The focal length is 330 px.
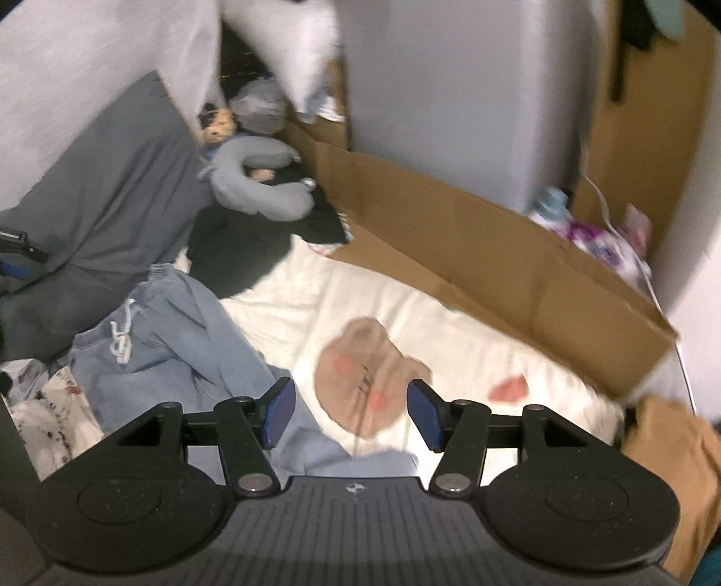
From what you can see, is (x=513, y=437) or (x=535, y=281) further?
(x=535, y=281)

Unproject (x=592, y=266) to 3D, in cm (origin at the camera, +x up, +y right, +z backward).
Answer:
(4.4, 36.7, -44.2)

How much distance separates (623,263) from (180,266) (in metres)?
1.015

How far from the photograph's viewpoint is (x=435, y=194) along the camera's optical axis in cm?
67.1

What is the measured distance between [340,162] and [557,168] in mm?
530

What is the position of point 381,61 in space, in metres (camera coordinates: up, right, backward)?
(0.490, 0.043, -0.586)

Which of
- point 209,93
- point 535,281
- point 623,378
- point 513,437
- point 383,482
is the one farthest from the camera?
point 209,93

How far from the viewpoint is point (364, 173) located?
2.635ft

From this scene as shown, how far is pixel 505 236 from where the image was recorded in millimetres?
579

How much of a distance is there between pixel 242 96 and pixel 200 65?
0.520 feet

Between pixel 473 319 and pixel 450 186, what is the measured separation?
275mm

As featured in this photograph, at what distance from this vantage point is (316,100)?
72.6cm

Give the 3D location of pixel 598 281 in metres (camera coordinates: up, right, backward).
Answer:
(0.021, 0.373, -0.433)

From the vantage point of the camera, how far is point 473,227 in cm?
63.6

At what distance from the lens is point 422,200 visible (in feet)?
2.338

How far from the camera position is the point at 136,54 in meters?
0.538

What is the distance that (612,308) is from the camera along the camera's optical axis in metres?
0.413

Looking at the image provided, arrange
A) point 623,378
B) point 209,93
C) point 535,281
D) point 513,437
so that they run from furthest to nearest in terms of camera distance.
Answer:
point 209,93
point 535,281
point 623,378
point 513,437

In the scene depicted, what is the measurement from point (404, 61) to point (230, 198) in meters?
0.532

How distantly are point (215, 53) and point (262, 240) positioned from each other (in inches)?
21.76

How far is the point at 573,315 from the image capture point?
0.492m

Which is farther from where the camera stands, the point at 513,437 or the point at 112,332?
the point at 112,332

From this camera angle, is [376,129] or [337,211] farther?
[337,211]
